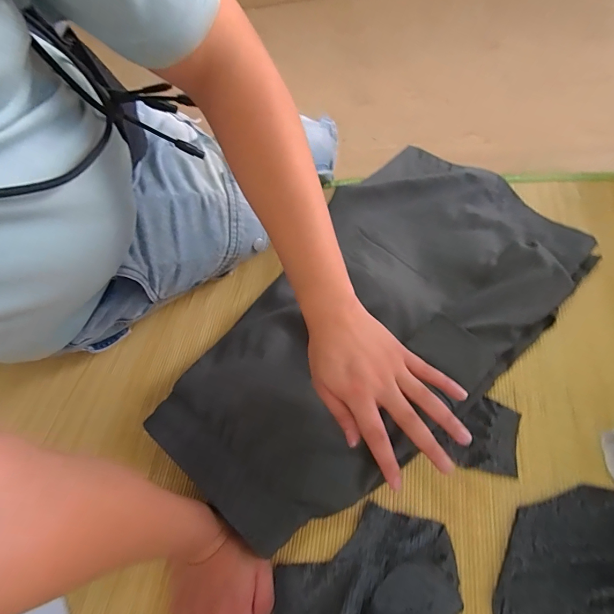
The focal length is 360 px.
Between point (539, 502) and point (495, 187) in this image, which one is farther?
point (495, 187)

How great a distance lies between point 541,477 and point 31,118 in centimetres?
52.7

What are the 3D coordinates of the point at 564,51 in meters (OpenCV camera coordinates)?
(0.794, -0.787, 1.131)

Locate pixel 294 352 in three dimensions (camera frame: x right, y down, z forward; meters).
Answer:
(-0.015, 0.054, 0.431)

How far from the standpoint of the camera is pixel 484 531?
1.141 ft

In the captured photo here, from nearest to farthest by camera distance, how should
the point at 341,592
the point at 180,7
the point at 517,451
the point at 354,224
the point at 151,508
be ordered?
the point at 180,7 < the point at 151,508 < the point at 341,592 < the point at 517,451 < the point at 354,224

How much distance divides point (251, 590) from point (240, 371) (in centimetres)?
21.2

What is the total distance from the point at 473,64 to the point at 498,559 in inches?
56.73

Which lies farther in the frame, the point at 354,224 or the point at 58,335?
the point at 354,224

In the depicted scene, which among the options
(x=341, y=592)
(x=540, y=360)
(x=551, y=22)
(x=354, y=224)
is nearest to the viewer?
(x=341, y=592)

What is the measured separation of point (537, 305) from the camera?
40.7cm

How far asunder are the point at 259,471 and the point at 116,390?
24.6 cm

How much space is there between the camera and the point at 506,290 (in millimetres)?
425

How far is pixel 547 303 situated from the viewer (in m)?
0.406

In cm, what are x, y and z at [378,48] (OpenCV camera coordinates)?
(26.0, -94.4, 133.8)

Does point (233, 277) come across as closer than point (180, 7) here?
No

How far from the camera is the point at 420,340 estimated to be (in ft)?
1.346

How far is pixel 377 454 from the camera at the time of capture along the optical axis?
0.301m

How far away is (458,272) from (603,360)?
181mm

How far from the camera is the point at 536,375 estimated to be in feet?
1.343

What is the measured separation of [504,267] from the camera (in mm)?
441

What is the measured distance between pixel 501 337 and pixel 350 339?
0.188 m

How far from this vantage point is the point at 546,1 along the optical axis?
1.278 meters
